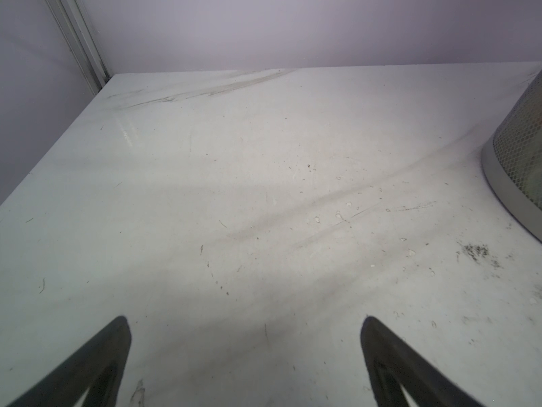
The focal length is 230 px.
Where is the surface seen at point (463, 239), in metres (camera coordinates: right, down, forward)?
(0.145, 0.025, 0.191)

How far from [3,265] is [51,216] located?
0.05m

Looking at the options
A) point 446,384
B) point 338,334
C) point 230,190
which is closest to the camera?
point 446,384

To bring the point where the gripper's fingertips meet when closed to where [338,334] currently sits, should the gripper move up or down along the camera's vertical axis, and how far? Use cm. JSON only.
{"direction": "down", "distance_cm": 2.5}

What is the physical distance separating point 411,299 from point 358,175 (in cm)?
10.8

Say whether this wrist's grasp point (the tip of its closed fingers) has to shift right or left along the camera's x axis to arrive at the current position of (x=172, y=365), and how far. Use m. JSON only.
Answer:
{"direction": "left", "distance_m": 0.047}

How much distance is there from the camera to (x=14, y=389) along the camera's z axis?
0.12m

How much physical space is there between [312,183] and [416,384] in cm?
16.4

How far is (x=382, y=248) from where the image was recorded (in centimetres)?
18.4

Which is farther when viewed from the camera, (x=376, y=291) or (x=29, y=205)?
(x=29, y=205)

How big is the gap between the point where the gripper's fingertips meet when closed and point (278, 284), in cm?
7.0

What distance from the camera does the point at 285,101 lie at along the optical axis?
1.022 feet

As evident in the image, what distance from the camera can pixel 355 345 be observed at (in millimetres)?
143

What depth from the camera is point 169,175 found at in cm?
22.3

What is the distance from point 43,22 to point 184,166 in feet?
0.98

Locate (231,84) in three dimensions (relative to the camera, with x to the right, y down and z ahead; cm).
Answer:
(-6.1, -16.8, 33.9)

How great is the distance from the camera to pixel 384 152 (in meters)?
0.25

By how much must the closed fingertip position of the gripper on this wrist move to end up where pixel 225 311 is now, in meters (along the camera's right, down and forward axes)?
(-0.020, 0.017, 0.055)

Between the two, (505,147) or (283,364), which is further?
(505,147)

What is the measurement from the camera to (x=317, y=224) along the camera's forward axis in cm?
19.4

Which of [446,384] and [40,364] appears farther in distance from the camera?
[40,364]

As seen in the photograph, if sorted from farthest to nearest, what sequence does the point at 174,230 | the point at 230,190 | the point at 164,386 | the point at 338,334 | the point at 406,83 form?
the point at 406,83, the point at 230,190, the point at 174,230, the point at 338,334, the point at 164,386

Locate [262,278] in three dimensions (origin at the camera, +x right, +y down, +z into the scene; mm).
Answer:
(-7, 50, 164)

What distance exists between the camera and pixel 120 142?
25.3 cm

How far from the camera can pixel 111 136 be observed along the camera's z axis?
26.0cm

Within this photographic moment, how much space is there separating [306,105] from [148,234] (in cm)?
24.1

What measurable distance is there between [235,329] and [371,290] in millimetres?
93
